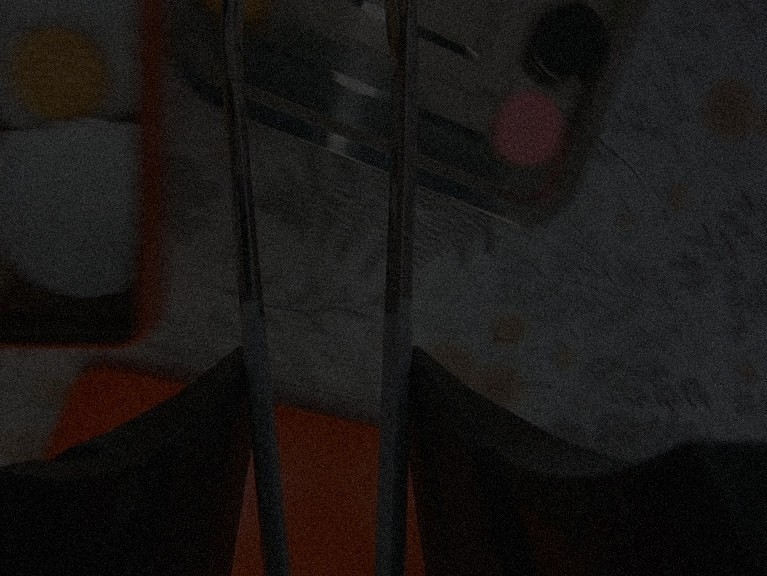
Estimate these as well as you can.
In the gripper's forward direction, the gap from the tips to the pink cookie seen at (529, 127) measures 0.201 m.
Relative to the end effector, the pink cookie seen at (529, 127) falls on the right.
